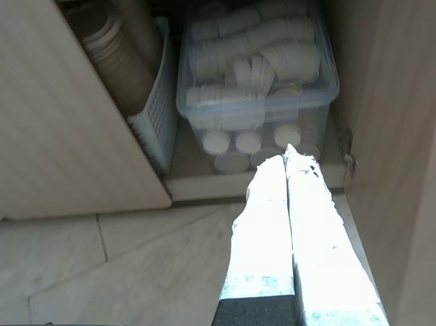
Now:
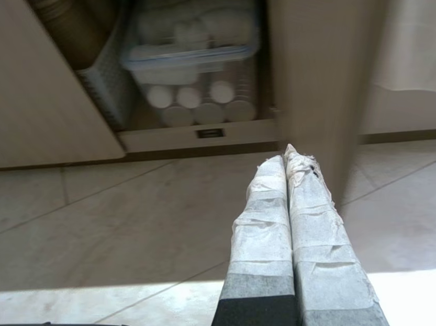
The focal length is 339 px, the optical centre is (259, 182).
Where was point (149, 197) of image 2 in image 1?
[200, 251]
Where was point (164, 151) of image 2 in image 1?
[212, 197]
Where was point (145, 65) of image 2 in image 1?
[205, 110]
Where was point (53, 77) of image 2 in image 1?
[103, 130]
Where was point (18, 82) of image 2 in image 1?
[61, 136]
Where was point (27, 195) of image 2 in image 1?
[60, 248]
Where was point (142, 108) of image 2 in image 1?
[187, 149]
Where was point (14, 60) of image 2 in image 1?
[61, 114]
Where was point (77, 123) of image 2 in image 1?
[123, 175]
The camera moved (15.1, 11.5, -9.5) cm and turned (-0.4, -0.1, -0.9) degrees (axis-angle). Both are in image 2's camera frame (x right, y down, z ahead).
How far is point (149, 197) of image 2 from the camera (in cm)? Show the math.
In image 1: (200, 251)
Lens distortion: small
With the camera's turn undone = (200, 251) rotated by (0.4, 0.1, 0.9) degrees = (200, 248)
Parallax in x = 200 - 149 = 51 px
Pixels from centre = 200 - 259 = -59 px
Depth = (focal length · move right - pixels from centre · move ahead) / parallax = (339 · 15.1 - (-59) · (-9.5)) / 51 = (5118.9 - 560.5) / 51 = 4558.4 / 51 = 89.4 cm
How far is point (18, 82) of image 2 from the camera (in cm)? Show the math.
In image 1: (61, 136)
Lens distortion: small
With the camera's turn undone = (61, 136) rotated by (0.4, 0.1, 0.9) degrees = (62, 131)
Parallax in y = 131 - 82 = 49 px
Pixels from centre = 131 - 182 = -51 px
Depth = (focal length · move down - pixels from centre · move ahead) / parallax = (339 · 11.5 - (-51) · (-9.5)) / 49 = (3898.5 - 484.5) / 49 = 3414 / 49 = 69.7 cm
